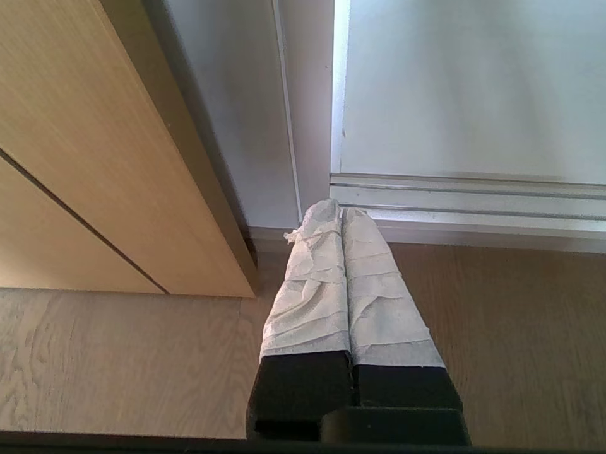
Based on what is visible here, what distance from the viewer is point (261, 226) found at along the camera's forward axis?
730 millimetres

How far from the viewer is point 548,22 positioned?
937 millimetres

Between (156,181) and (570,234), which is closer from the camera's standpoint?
(156,181)

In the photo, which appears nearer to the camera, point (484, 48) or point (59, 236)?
point (59, 236)

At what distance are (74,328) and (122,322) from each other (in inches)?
3.28

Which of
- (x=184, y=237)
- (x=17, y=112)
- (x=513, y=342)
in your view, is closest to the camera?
(x=17, y=112)

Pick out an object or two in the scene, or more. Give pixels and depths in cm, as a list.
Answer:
- floor track (511, 201): 75.1 cm

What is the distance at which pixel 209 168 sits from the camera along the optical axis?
1.409 feet

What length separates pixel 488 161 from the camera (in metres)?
0.786

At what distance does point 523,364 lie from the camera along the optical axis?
2.286ft

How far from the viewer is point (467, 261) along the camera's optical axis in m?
0.781

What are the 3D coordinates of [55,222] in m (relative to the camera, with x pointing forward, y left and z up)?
(0.481, 0.289, 0.005)

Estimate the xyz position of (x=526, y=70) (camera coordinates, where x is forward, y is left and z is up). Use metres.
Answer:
(0.876, -0.466, 0.327)

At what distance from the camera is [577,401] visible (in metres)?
0.671

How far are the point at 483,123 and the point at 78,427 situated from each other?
90.0 centimetres

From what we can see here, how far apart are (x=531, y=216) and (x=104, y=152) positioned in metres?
0.692

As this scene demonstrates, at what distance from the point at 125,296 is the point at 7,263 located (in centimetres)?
19.1

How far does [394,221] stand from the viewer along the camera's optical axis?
2.465 ft
